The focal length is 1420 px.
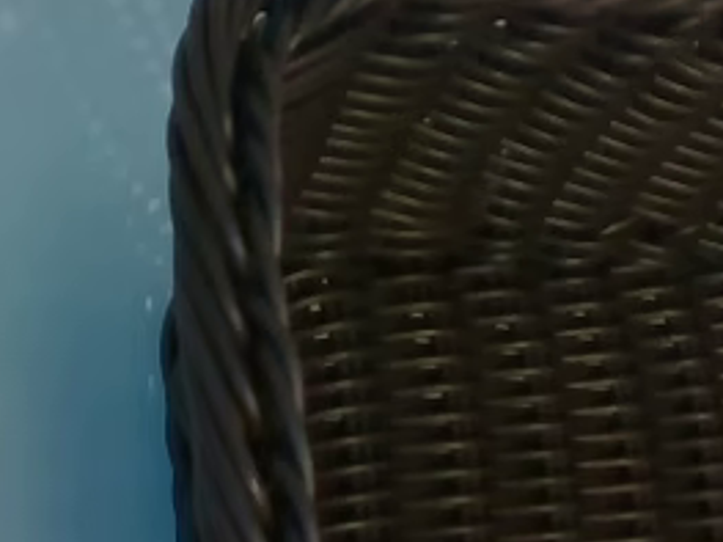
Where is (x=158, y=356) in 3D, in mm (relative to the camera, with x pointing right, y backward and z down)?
(-30, -207, 12)

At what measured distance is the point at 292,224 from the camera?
20.1 cm

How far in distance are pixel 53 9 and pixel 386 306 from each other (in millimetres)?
65

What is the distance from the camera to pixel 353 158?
0.626ft

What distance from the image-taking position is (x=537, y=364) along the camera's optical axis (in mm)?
217

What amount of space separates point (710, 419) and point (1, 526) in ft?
0.357

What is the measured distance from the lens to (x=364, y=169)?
7.64 inches

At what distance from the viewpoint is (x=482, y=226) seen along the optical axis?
212mm

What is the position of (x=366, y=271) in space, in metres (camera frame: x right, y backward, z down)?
(0.001, -0.208, 0.000)

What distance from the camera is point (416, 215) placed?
8.13 inches

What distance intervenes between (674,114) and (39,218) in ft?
0.294

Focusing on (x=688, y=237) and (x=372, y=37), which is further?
(x=688, y=237)

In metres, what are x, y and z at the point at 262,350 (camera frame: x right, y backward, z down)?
(-0.010, -0.150, 0.008)

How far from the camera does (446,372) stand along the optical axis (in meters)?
0.211

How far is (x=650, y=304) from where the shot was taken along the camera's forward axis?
0.736ft

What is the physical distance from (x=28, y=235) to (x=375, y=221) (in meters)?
0.049

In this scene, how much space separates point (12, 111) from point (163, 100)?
0.023 m

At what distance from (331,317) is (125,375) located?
1.21 inches

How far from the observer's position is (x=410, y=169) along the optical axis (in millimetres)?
196

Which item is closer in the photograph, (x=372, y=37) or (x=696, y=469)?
(x=372, y=37)
